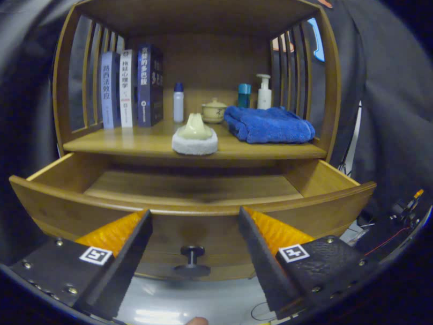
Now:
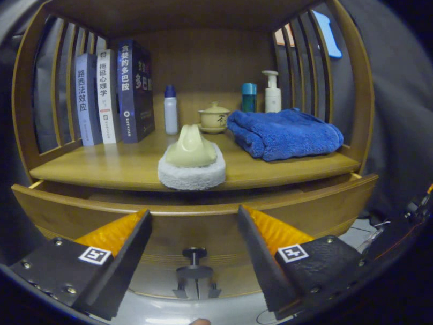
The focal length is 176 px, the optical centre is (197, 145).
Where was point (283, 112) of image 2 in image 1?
[270, 109]
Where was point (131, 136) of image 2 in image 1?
[146, 122]
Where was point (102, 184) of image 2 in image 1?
[129, 152]
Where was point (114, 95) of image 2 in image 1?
[133, 88]
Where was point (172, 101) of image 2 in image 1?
[180, 95]
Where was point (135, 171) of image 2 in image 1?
[153, 144]
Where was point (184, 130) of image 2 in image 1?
[191, 116]
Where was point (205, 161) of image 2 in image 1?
[204, 136]
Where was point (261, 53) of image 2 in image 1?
[259, 57]
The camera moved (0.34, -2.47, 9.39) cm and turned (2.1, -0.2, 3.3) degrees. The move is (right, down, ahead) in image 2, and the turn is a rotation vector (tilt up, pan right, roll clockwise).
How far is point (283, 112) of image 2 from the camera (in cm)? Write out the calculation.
Match in image 1: (270, 109)
Lens distortion: too large to triangulate
Depth by eye ≈ 34.9 cm
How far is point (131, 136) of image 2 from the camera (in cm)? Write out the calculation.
Match in image 1: (146, 122)
Lens distortion: too large to triangulate
Depth by eye ≈ 36.0 cm
